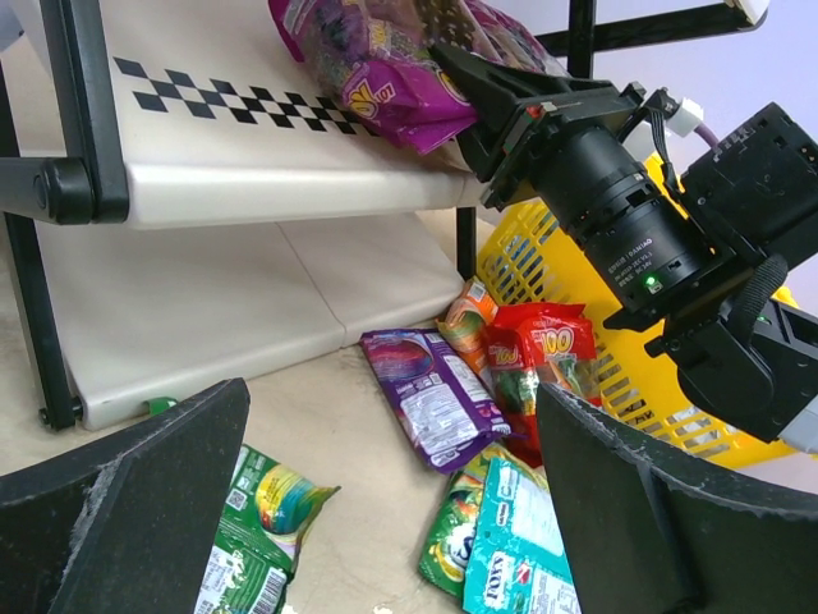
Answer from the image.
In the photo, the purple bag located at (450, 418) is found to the right of the gripper.
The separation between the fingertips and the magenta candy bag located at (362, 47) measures 22.7 centimetres.
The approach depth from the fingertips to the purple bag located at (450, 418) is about 16.5 centimetres.
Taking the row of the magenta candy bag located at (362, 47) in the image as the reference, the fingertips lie below it.
